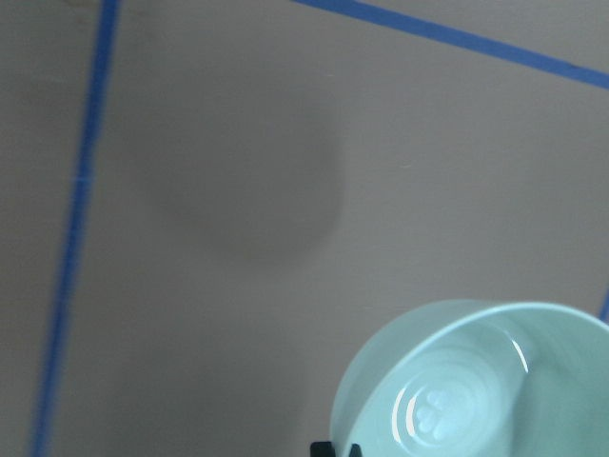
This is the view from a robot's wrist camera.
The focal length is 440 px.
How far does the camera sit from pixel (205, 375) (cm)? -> That's 31.4 centimetres.
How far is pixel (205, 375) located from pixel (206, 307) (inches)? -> Estimated: 2.0 inches.
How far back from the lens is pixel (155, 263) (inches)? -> About 11.5 inches from the camera.
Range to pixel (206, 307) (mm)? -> That's 304 millimetres.
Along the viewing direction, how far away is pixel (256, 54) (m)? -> The camera is 0.275 metres from pixel (256, 54).
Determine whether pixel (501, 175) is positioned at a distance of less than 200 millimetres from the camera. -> No.
